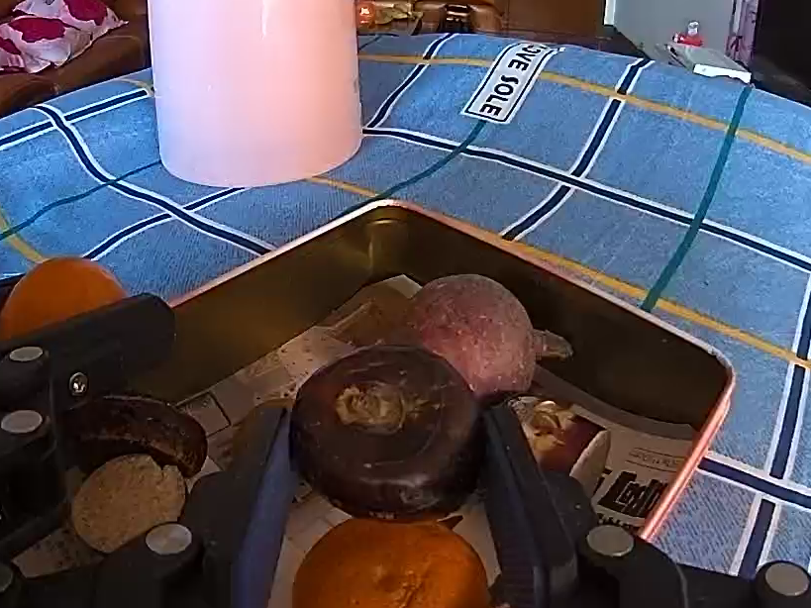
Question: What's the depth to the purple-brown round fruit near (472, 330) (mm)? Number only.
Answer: 177

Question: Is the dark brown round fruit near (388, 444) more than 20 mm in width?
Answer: Yes

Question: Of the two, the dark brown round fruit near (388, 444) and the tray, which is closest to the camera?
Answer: dark brown round fruit

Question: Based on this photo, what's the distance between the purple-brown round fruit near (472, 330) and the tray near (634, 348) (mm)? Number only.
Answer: 57

